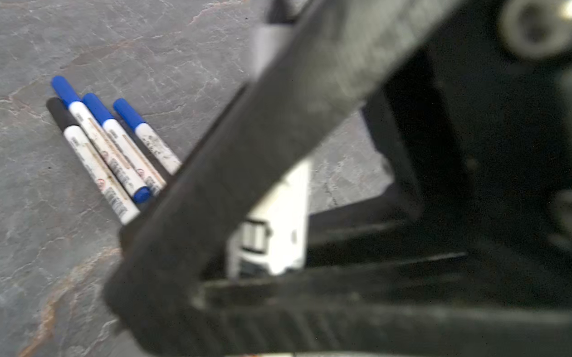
what's the real distance the surface at (144, 164) to the surface at (90, 267)
Roughly is fine. Answer: The vector from the surface at (144, 164) to the surface at (90, 267) has a length of 8 cm.
Is the surface at (144, 164) farther from the camera than the surface at (114, 70), or is it the other way around? Answer: Of the surface at (144, 164) and the surface at (114, 70), the more distant from the viewpoint is the surface at (114, 70).
Check whether the distance from the camera to the surface at (87, 42) is below 20 cm. True or false? Answer: false
